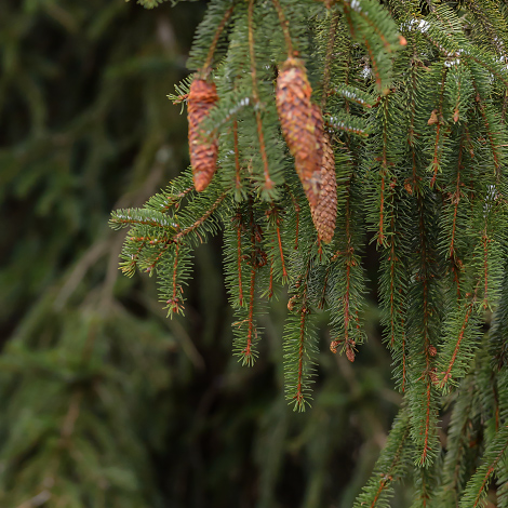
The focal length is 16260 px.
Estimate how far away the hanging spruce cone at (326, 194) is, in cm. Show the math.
Opposite edges: (327, 133), (320, 239)
Physical span ~ 10.4 cm
Span in pixels = sqrt((327 - 320)**2 + (239 - 133)**2) = 106 px
Distance from the camera = focal length * physical span / span in pixels = 16260 * 10.4 / 106 = 1595.3 cm
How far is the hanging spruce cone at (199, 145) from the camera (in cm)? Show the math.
Opposite edges: (201, 77), (200, 191)
Physical span ~ 11.1 cm
Span in pixels = sqrt((201 - 200)**2 + (191 - 77)**2) = 114 px
Distance from the camera = focal length * physical span / span in pixels = 16260 * 11.1 / 114 = 1583.2 cm
